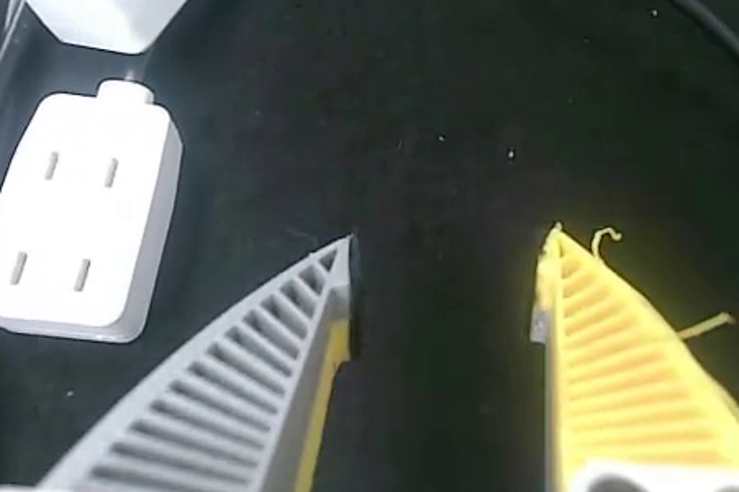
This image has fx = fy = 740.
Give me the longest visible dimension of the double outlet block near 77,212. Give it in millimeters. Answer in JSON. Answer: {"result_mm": 55}
